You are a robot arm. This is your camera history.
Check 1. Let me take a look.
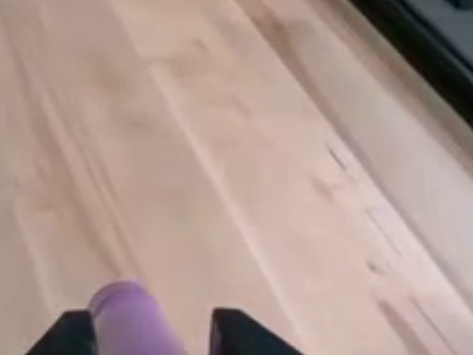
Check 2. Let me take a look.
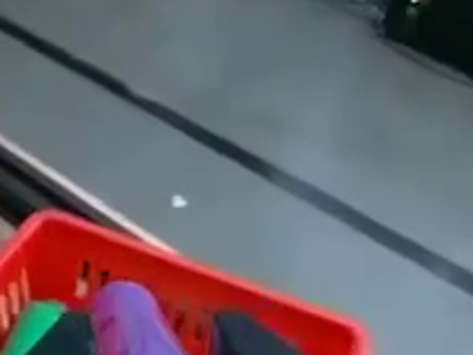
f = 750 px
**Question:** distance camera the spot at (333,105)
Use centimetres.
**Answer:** about 229.3 centimetres

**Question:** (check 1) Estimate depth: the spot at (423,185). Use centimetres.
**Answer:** about 39.0 centimetres

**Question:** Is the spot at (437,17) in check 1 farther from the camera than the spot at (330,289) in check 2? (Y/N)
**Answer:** Y

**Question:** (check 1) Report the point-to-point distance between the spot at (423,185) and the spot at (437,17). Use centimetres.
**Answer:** about 270.6 centimetres

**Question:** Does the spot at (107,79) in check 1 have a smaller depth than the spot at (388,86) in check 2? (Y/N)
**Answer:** Y

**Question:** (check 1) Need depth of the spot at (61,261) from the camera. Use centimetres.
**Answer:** about 26.5 centimetres

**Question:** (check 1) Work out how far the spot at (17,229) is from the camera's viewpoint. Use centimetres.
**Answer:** about 26.8 centimetres

